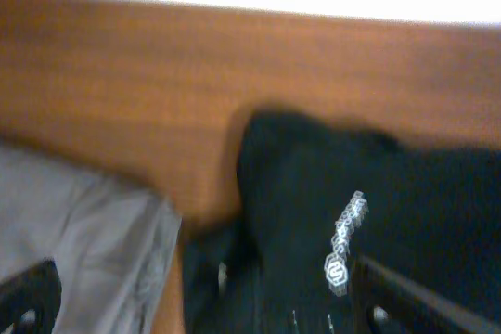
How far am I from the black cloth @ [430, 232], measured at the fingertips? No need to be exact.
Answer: About 321 mm from the black cloth @ [430, 232].
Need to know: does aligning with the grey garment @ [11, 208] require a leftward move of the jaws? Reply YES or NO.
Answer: YES.
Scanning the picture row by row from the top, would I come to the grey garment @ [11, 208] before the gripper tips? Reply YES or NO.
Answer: YES.
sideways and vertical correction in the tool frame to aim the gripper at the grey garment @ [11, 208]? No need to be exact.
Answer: It's 184 mm to the left and 86 mm down in the gripper's frame.
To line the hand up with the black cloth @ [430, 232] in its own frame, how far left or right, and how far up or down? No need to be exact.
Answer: The in-plane displacement from the gripper axis to the black cloth @ [430, 232] amounts to 234 mm to the right and 126 mm down.
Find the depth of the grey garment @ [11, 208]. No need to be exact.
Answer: It's roughly 282 mm from the lens.
